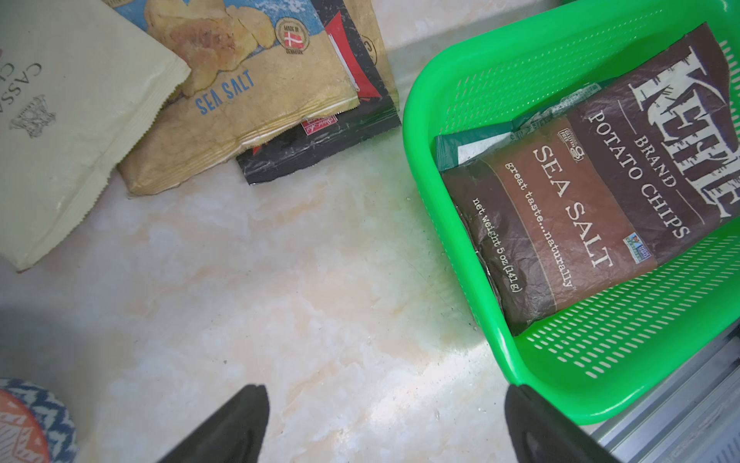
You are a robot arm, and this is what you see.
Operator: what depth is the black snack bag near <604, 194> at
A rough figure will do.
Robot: Close to 235 mm.
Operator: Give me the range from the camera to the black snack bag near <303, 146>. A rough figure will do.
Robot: Roughly 236 mm.
